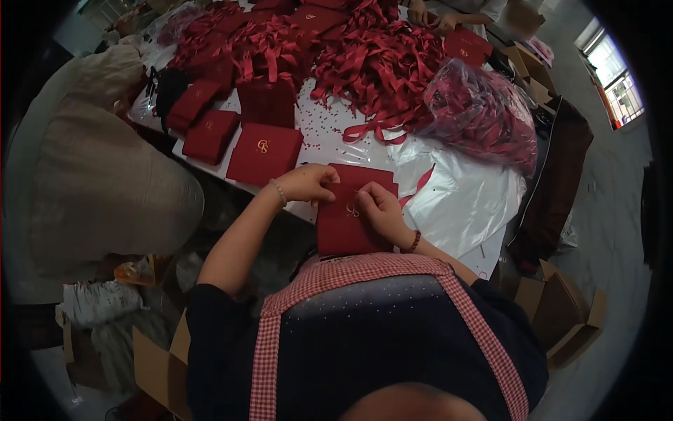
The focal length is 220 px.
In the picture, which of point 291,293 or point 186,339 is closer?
point 291,293

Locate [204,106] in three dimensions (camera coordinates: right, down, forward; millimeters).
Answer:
(-354, -306, 476)

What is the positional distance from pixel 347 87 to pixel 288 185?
1.133 feet

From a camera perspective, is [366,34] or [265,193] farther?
[366,34]

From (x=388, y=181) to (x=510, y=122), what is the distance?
0.37 meters

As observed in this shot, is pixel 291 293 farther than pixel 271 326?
Yes

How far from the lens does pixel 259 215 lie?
31.1cm

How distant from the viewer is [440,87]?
0.39 metres

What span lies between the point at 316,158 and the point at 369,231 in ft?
0.70

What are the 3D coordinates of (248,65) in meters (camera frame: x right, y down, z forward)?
(-0.197, -0.360, 0.401)

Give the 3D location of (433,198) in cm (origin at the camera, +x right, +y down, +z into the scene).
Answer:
(23.5, -3.7, 44.7)

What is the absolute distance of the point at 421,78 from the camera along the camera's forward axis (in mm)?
431

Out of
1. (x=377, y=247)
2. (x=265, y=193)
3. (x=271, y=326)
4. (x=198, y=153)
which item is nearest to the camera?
(x=271, y=326)

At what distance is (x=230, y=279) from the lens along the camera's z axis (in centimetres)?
28.3

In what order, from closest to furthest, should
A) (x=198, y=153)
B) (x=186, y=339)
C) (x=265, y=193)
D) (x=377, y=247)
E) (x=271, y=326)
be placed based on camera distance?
1. (x=271, y=326)
2. (x=265, y=193)
3. (x=377, y=247)
4. (x=198, y=153)
5. (x=186, y=339)

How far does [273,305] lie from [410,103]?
0.51 m

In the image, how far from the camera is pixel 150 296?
139.2cm

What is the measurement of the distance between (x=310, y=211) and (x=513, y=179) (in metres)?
0.56

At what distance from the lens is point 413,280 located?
0.677 feet

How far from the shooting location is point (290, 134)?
0.44 m

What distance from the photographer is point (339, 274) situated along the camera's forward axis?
0.766 ft

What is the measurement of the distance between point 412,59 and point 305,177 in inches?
18.36

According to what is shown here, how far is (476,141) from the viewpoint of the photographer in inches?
15.66
